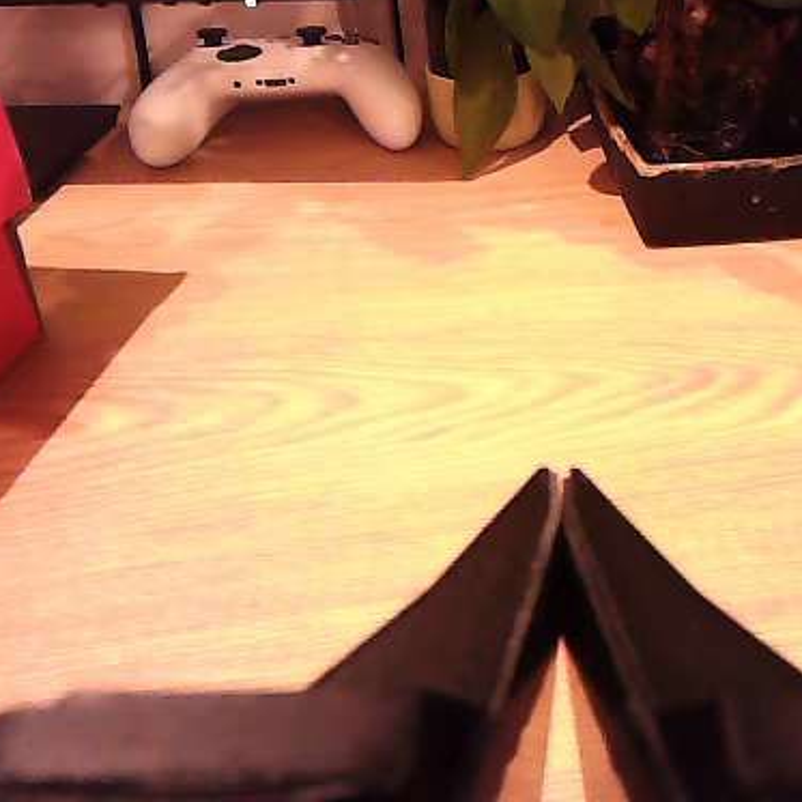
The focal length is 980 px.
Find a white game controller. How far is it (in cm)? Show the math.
Position in the image: (218, 76)
Edge pixels: (135, 101), (410, 81)
Span in the image = √((410 - 135)² + (101 - 81)²) = 276 px
Actual span ≈ 15.0 cm
Distance = focal length × actual span / span in the image = 980 × 15.0 / 276 = 53.3 cm
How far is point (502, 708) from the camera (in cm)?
8.2
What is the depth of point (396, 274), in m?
0.441
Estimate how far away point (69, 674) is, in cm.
26.7
